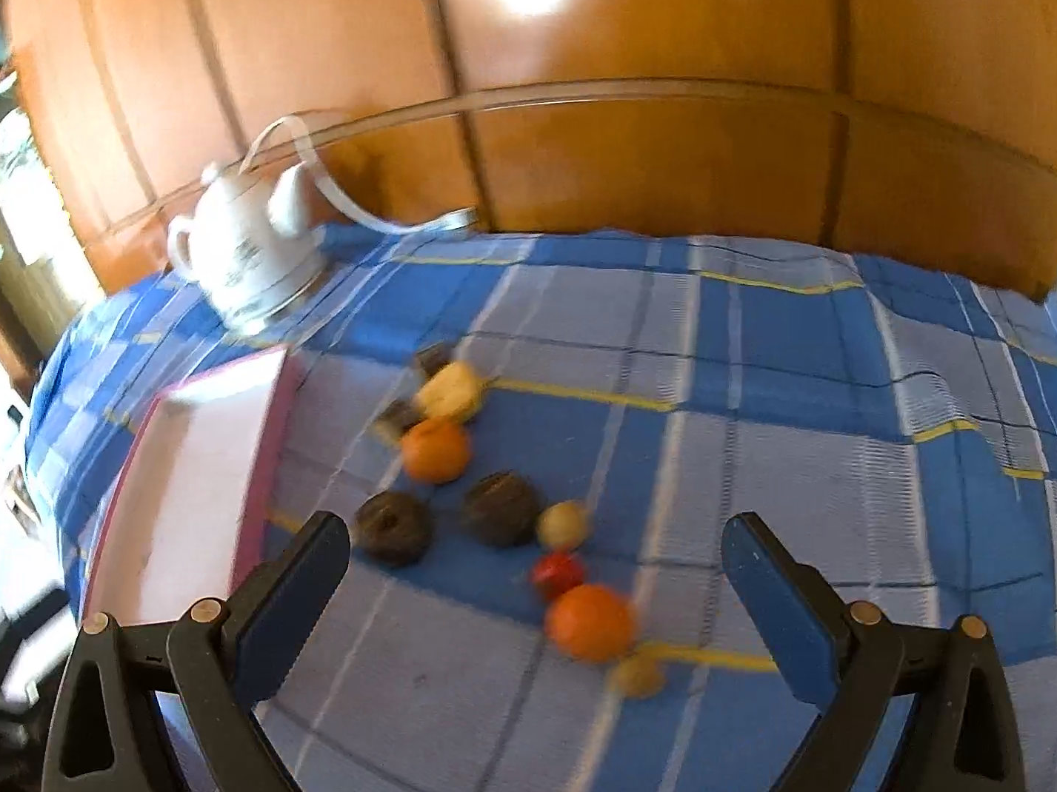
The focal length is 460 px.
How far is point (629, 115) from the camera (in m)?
0.385
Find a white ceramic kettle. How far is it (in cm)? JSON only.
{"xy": [249, 241], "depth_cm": 39.8}
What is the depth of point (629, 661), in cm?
17.3
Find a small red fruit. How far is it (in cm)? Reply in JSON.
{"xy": [558, 572], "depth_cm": 20.4}
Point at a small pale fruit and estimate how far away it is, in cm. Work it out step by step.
Pixel: (562, 528)
Edge pixels: (536, 525), (589, 525)
Apparent size = 589 - 536 = 53 px
Actual size: about 2.7 cm
Distance = focal length * actual size / apparent size = 460 * 2.7 / 53 = 23.4 cm
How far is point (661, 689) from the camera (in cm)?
16.7
